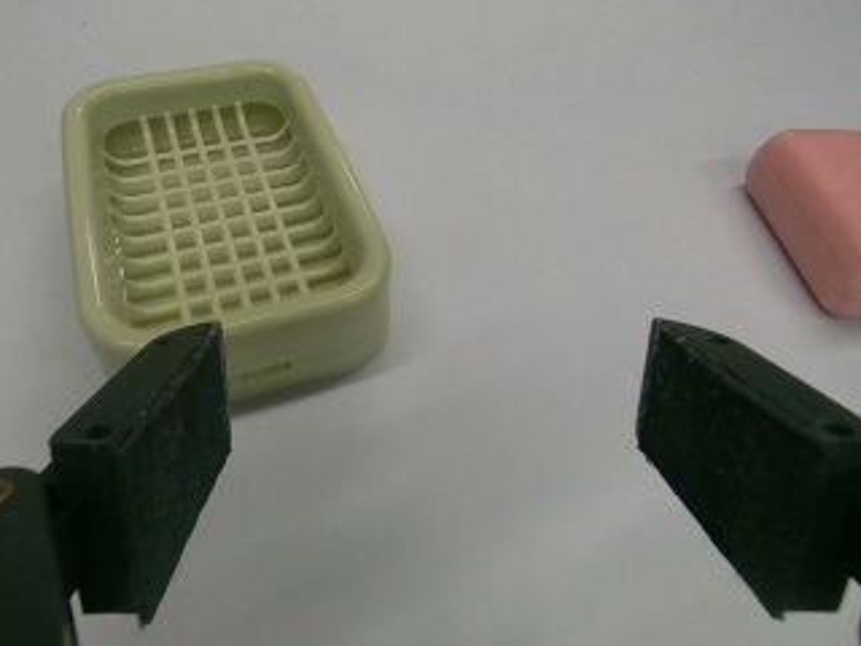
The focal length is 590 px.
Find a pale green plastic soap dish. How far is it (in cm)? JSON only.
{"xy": [224, 232], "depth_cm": 18.7}
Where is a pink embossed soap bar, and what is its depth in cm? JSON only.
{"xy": [846, 195], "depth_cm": 20.2}
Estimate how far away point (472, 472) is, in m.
0.16
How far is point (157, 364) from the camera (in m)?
0.08
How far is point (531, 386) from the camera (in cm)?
18.0
